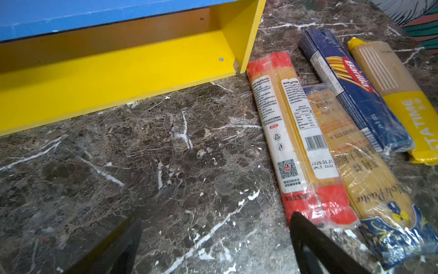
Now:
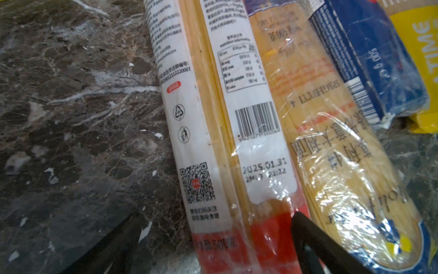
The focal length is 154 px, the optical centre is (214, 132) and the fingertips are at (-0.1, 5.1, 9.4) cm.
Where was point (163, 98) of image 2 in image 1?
[267, 131]
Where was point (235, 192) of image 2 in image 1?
[308, 173]
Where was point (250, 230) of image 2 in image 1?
[316, 190]
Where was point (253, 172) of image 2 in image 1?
[316, 164]
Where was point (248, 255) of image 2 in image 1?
[316, 201]
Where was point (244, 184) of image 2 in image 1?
[312, 169]
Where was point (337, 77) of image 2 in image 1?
[354, 126]
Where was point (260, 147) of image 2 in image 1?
[319, 154]
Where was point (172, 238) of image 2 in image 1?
[269, 200]
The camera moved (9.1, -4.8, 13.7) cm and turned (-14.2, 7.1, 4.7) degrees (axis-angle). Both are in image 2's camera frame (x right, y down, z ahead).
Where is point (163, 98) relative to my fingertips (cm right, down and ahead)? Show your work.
Match in image 1: (267, 131)
Lens distortion: small
Without the rotation = (267, 131) rotated by (14.2, -7.1, -4.7) degrees = (246, 89)
Shift in x = 246 - 163 = 83 px
Pixels from centre = 246 - 214 = 32 px
Depth = (focal length * move right - pixels from centre * move ahead) / shift = (154 * 9.1 - 32 * 13.7) / 83 = (1401.4 - 438.4) / 83 = 963 / 83 = 11.6 cm
Right of the camera ≈ -3.8 cm
Down from the camera ≈ -2.4 cm
Offset = (right, down, depth) - fingertips = (-3.8, -2.4, 11.6) - (-0.1, 5.1, 9.4) = (-3.7, -7.5, 2.2) cm
If I closed now, would that point be between the fingertips? no
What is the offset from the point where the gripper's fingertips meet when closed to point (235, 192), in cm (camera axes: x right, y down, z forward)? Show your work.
Match in image 1: (308, 173)
Lens distortion: small
Without the rotation = (308, 173) rotated by (14.2, -7.1, -4.7) degrees = (283, 126)
Shift in y = 126 - 192 = -66 px
Pixels from centre = 126 - 132 = -6 px
Depth = (focal length * move down - pixels from centre * move ahead) / shift = (154 * (-4.8) - (-6) * 13.7) / (-66) = (-739.2 - (-82.2)) / (-66) = -657 / (-66) = 10.0 cm
Right of the camera ≈ 1.3 cm
Down from the camera ≈ 3.6 cm
Offset = (right, down, depth) - fingertips = (1.3, 3.6, 10.0) - (-0.1, 5.1, 9.4) = (1.4, -1.5, 0.6) cm
If I closed now, would that point be between the fingertips? maybe
